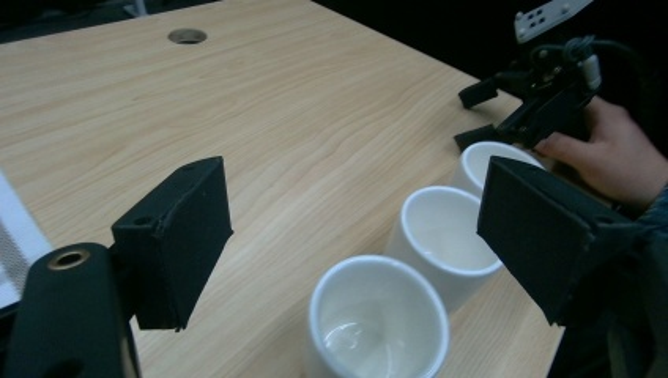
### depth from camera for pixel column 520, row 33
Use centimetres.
30 centimetres

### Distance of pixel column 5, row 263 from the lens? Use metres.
0.22 metres

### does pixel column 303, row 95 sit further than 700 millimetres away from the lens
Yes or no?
no

